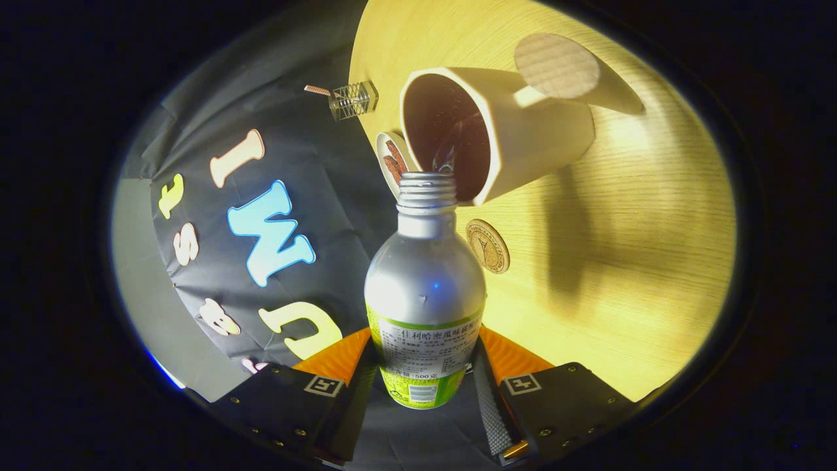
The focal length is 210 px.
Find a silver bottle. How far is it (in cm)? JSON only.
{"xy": [424, 282], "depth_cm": 8.7}
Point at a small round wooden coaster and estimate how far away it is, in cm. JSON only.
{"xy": [488, 246], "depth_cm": 35.9}
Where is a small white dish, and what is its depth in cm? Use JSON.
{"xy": [392, 161], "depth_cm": 44.3}
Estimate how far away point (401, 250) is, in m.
0.093
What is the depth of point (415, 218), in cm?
9.1
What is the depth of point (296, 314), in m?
0.650
